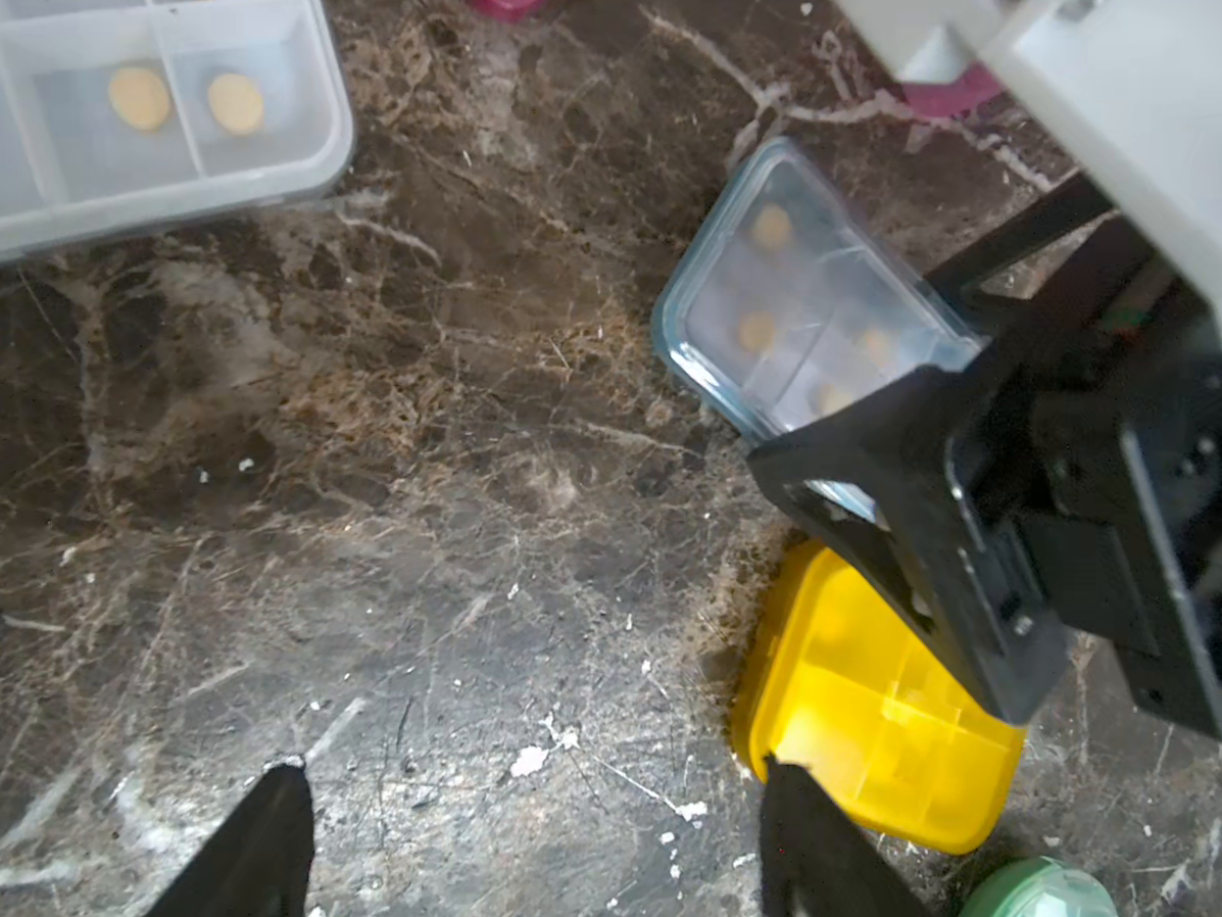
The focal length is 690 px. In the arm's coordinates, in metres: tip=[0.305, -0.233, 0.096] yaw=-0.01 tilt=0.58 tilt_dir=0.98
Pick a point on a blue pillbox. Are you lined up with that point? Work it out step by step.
Blue pillbox: at (792, 304)
Where the gripper would land: (418, 632)
Offset right in the picture ~ 0.105 m
Offset up in the picture ~ 0.082 m
Picture right, in the arm's axes = (cos(yaw), sin(yaw)) = (cos(-0.01), sin(-0.01)) = (1.000, -0.010)
Picture up, in the arm's axes = (-sin(yaw), cos(yaw)) = (0.010, 1.000)
Move = offset right * picture right + offset up * picture up = 0.105 * (1.000, -0.010) + 0.082 * (0.010, 1.000) = (0.106, 0.081) m
New position = tip + move = (0.305, -0.233) + (0.106, 0.081) = (0.411, -0.152) m
Distance to move = sqrt(0.106**2 + 0.081**2) = 0.133 m
Lined up (within 0.02 m)? 0.133 >= 0.02, so no
